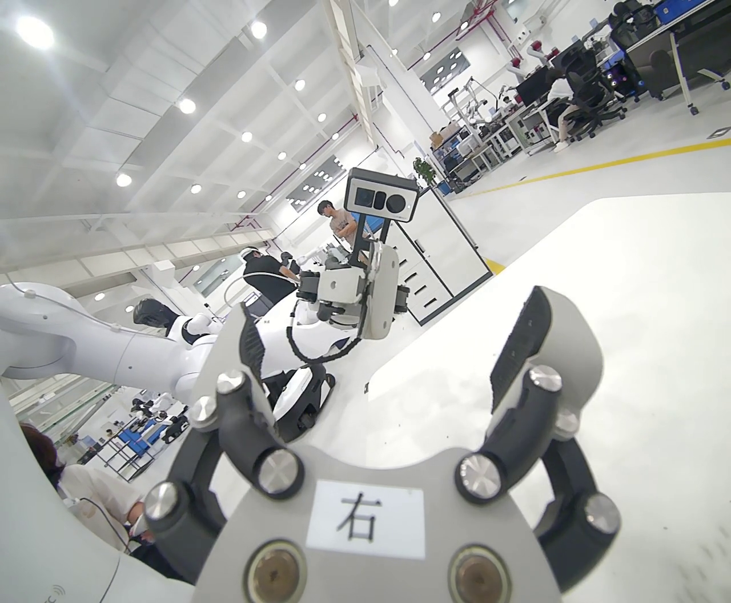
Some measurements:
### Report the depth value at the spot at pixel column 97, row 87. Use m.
2.42

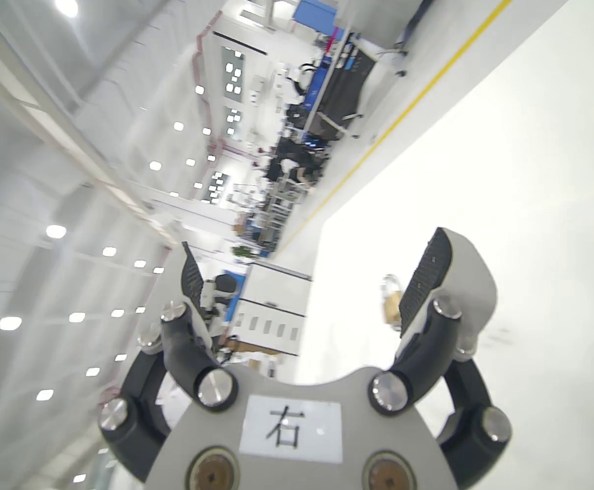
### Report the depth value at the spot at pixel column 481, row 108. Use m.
0.29

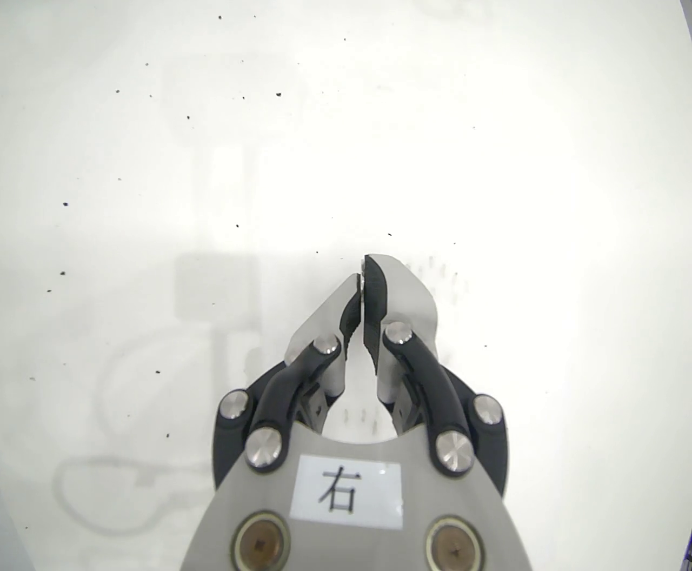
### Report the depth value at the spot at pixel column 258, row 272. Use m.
0.13

